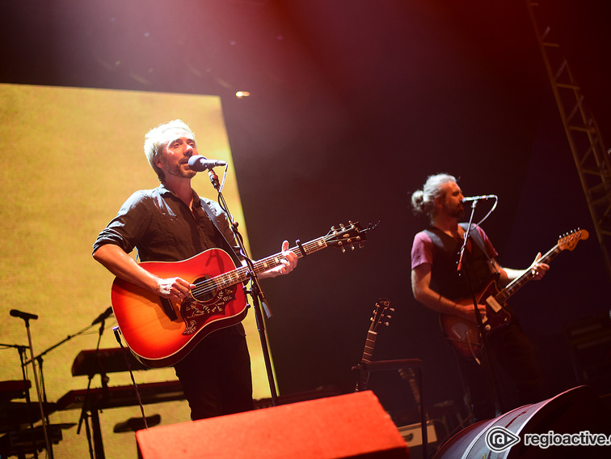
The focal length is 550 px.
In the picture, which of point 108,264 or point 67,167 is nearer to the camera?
point 108,264

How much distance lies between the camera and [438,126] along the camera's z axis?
6103mm

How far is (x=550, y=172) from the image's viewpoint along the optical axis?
245 inches

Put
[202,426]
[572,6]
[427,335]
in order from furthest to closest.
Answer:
[427,335] > [572,6] > [202,426]

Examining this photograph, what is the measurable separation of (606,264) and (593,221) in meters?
0.46

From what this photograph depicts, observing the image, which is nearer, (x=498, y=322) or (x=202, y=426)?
(x=202, y=426)

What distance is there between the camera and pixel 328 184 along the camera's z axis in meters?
5.63

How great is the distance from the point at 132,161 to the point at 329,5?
8.58ft

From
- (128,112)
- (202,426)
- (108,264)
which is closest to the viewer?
(202,426)

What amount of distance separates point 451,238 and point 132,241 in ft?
8.34

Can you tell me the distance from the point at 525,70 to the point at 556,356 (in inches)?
125

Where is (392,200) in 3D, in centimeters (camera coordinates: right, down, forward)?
(91, -30, 582)

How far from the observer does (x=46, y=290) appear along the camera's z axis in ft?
13.8

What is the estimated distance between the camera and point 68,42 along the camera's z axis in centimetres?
481

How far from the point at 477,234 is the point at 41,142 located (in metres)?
3.60

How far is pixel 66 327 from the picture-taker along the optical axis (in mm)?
4176

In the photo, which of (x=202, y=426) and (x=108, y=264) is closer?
(x=202, y=426)

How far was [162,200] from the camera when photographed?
313cm

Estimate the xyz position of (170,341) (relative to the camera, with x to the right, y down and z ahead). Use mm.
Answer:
(-693, 571, 2813)

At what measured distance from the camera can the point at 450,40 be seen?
245 inches

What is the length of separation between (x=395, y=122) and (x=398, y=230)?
1179 mm

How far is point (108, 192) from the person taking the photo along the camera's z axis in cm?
459

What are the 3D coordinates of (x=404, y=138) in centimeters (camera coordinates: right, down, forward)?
(106, -98, 599)
